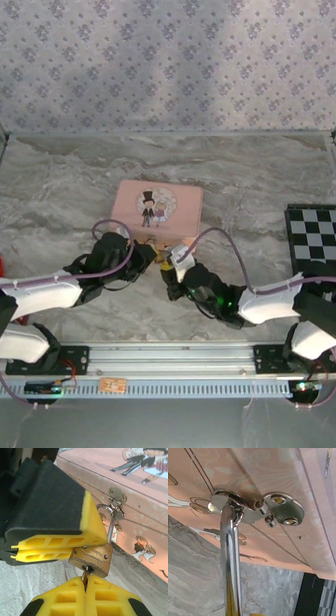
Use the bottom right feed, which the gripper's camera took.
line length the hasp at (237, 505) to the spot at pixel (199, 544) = 0.106 m.
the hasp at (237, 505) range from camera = 0.080 m.
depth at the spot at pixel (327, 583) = 0.477 m.
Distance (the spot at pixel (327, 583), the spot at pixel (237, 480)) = 0.448 m.
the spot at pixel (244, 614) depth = 0.261 m.
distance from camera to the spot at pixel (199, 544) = 0.177 m.
